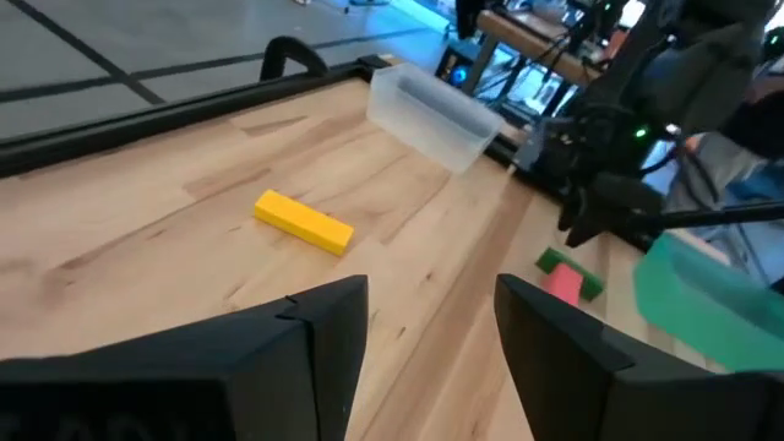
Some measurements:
Right or left: which way to slide the gripper toward the yellow bar?
With the gripper as reference, the yellow bar sits to the left.
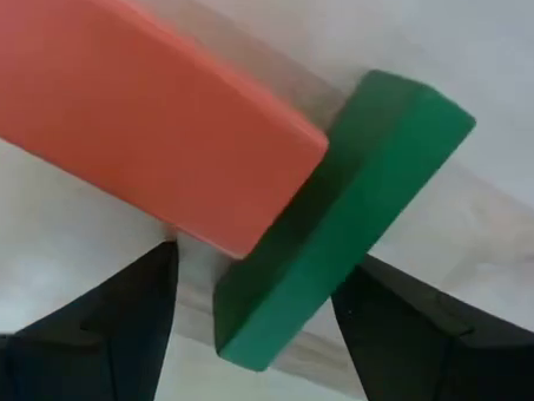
Right or left: which way to slide the gripper toward the green bar?
With the gripper as reference, the green bar sits to the right.
